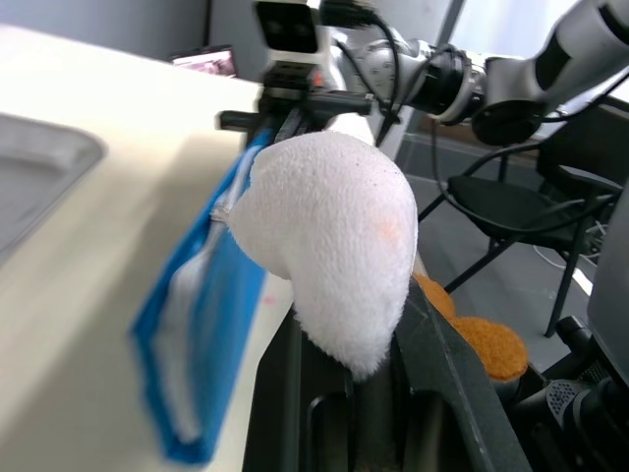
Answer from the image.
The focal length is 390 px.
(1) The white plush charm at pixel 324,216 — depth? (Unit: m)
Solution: 0.064 m
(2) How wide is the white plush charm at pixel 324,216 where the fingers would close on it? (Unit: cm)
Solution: 2.8 cm
